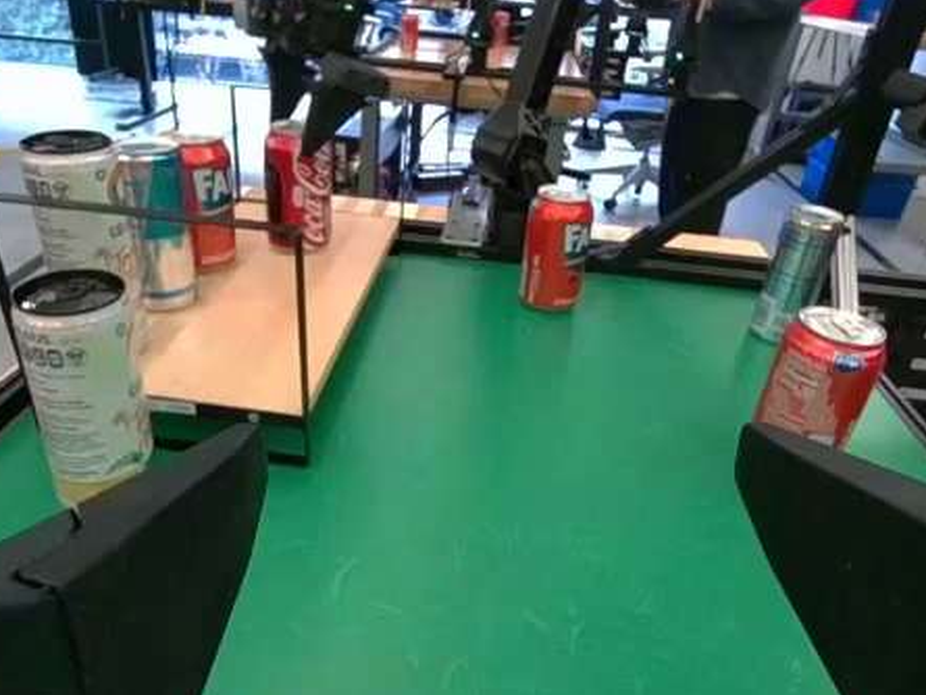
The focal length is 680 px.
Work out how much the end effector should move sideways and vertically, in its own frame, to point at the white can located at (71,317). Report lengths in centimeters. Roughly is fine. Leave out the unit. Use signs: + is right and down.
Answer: -20, 5
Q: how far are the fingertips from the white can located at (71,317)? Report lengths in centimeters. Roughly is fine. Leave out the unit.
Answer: 30
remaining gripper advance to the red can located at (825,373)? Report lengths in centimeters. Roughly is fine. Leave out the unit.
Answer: 32
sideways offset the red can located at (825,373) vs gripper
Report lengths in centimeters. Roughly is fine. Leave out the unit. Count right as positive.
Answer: 24
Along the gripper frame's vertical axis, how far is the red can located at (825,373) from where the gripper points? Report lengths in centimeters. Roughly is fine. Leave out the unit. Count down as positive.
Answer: 12
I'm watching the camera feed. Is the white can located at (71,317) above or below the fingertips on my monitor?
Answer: above
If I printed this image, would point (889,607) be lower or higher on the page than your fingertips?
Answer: lower
